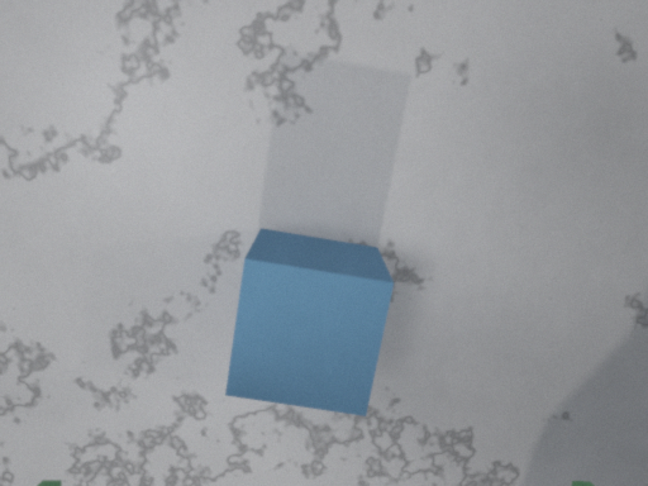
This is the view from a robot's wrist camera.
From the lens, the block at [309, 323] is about 10.9 cm away.
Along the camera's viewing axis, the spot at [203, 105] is 12.9 cm out.
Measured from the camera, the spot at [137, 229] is 13.6 cm away.
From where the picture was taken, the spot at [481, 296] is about 14.1 cm away.
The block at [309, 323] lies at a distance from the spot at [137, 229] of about 5.6 cm.
